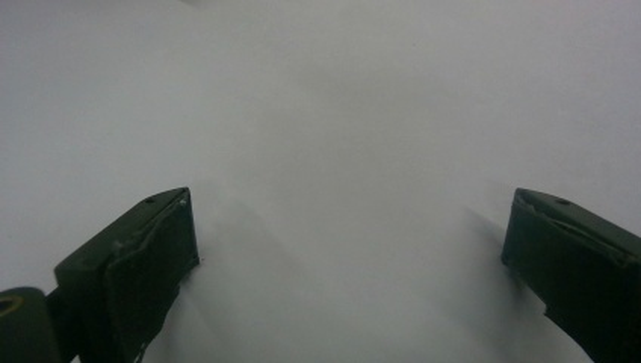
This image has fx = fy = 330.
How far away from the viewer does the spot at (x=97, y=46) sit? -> 6 inches
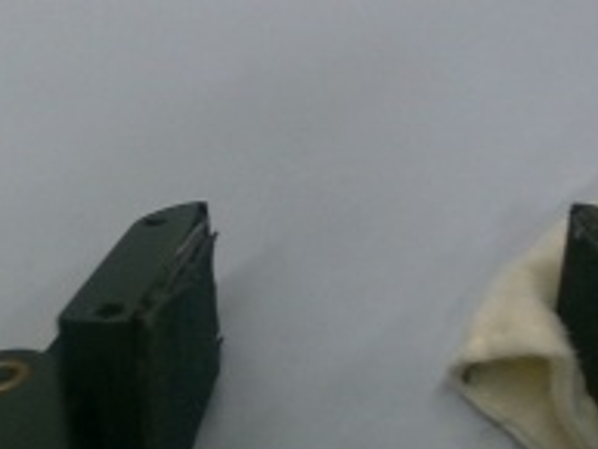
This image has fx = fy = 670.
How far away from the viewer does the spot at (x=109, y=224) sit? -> 5 inches
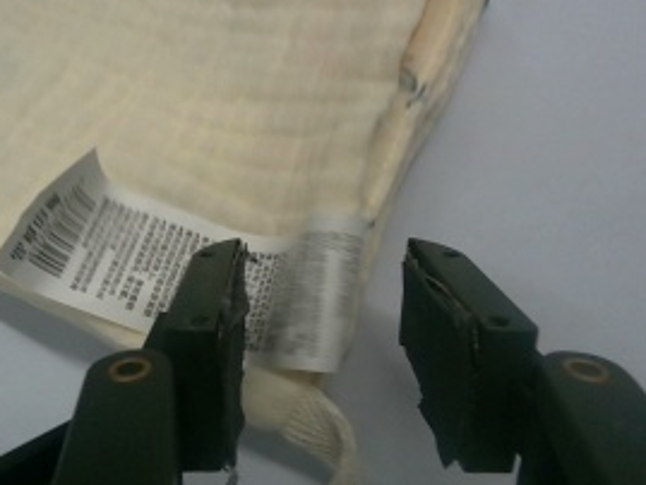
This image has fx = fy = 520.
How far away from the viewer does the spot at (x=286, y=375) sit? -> 4 inches
